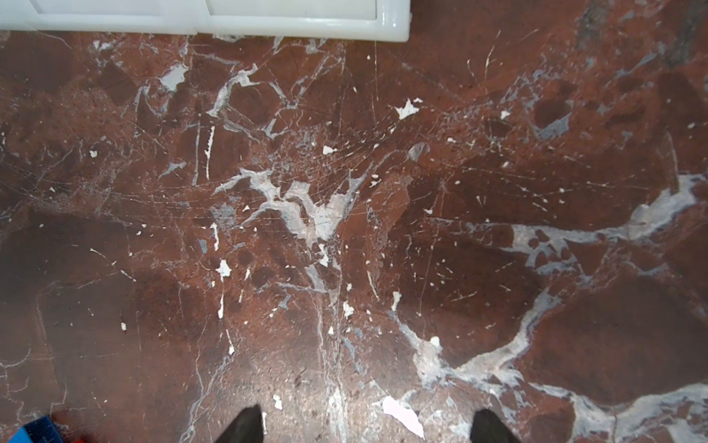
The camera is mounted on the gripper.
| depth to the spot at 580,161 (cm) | 16.8 |
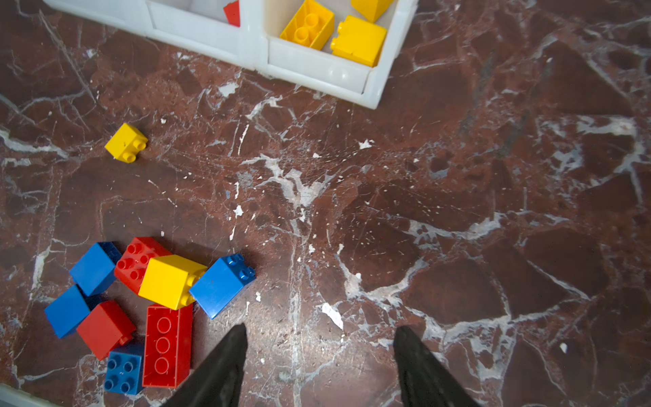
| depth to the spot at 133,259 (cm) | 21.9 |
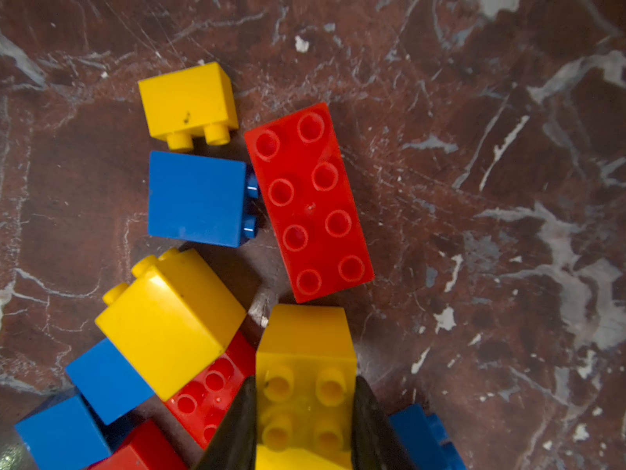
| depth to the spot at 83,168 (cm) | 11.7 |
